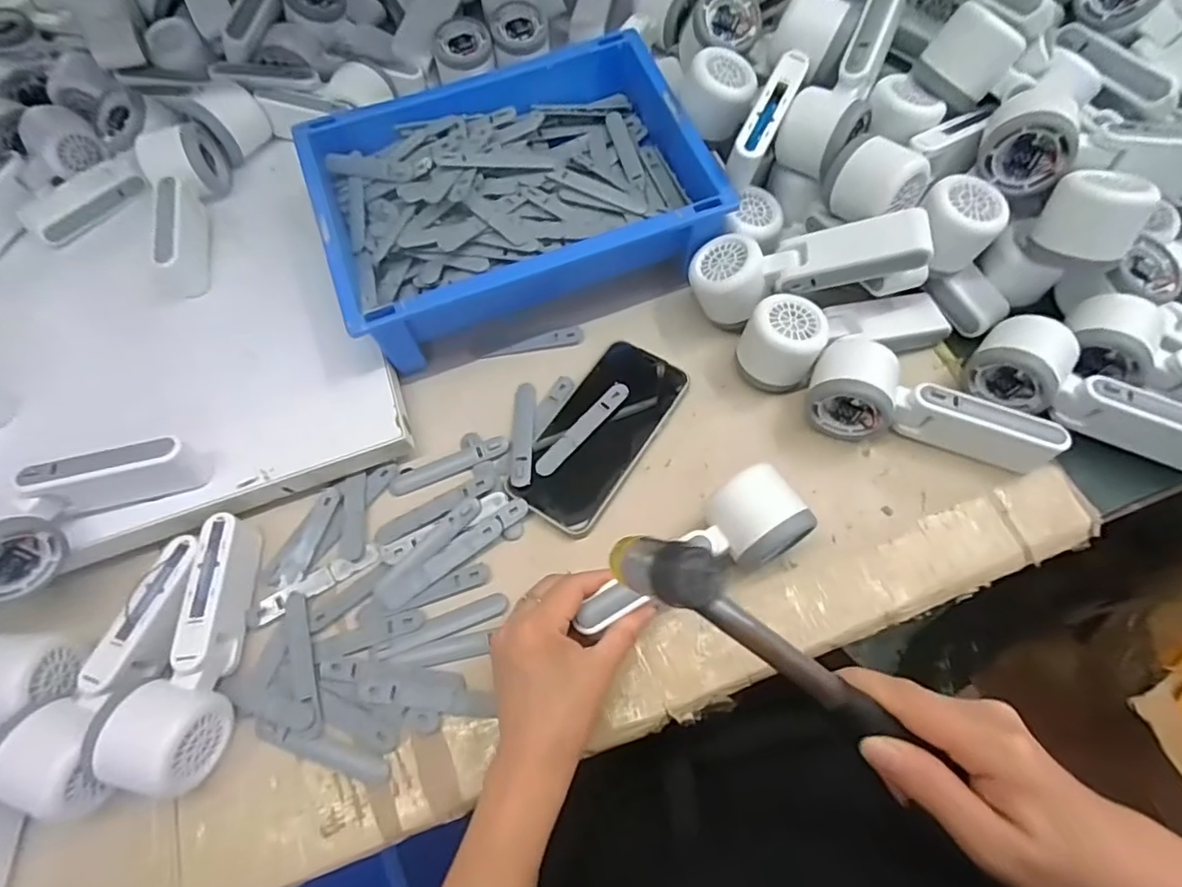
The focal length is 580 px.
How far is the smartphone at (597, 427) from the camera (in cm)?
44.9
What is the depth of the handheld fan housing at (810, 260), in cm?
44.8
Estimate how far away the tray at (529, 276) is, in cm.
48.8
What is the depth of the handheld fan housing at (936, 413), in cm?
41.3
